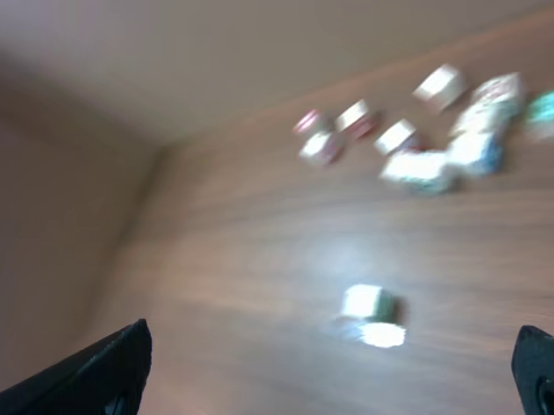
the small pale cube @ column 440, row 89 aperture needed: 5.4 cm
